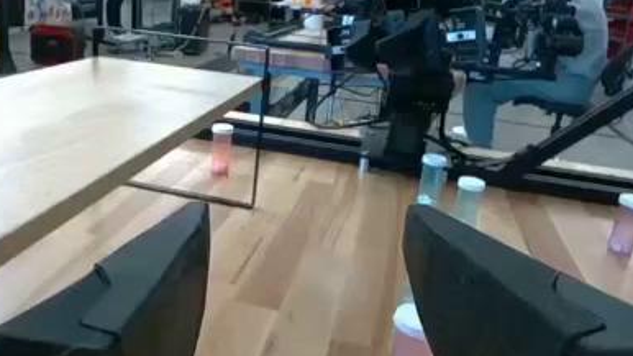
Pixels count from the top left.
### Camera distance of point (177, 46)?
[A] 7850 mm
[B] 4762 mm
B

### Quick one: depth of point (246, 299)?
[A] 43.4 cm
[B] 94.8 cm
A

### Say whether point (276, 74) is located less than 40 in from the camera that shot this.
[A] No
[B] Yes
A

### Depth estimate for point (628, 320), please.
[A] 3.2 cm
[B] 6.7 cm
B

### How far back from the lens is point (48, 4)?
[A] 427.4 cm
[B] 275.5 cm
A

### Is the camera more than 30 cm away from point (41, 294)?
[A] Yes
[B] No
A

